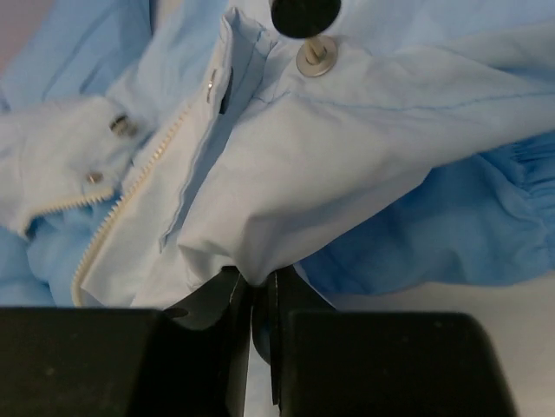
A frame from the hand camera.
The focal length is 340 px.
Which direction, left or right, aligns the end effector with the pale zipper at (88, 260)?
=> Looks like left.
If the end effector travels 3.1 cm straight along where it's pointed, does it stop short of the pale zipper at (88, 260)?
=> no
